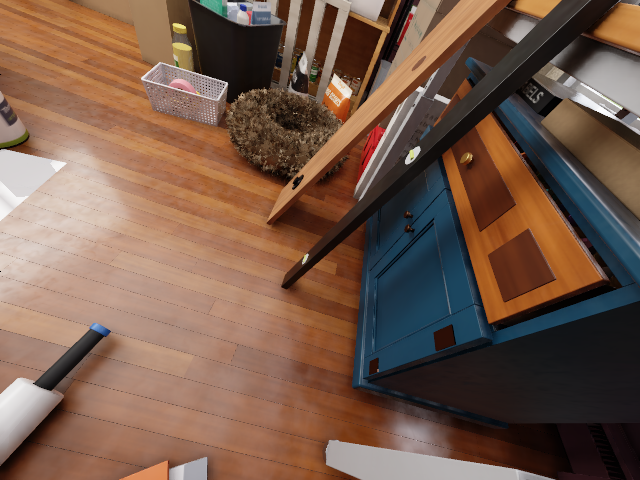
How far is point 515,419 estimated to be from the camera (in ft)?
2.25

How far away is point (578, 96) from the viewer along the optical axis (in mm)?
568

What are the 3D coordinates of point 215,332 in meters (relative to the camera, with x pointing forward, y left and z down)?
(0.710, 0.312, 0.276)

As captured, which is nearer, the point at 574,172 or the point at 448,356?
the point at 574,172

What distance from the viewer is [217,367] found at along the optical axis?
2.166 feet

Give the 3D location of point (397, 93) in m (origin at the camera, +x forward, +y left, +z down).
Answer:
(0.577, -0.188, -0.355)

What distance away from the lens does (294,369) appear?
2.336 ft

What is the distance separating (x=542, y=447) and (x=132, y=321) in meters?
1.35

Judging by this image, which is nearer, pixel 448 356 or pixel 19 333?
pixel 448 356

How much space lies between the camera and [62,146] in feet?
3.10

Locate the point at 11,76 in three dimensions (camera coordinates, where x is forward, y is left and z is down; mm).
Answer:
(1089, 1412, -748)

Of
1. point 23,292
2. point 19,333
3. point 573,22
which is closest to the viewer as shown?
point 573,22

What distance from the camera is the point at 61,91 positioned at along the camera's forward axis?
112.5 centimetres

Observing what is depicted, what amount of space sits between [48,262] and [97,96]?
37.97 inches

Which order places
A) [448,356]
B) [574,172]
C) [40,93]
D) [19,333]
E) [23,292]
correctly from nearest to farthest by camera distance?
[574,172], [448,356], [19,333], [23,292], [40,93]

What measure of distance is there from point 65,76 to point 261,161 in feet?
3.60

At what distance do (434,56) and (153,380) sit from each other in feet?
3.33

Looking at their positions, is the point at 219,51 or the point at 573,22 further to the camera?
the point at 219,51

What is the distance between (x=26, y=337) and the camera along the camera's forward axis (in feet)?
1.92

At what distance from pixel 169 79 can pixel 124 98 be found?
24.9 centimetres

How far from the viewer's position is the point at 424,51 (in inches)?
23.25

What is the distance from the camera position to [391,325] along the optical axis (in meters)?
0.65

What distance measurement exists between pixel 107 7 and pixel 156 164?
1666 millimetres
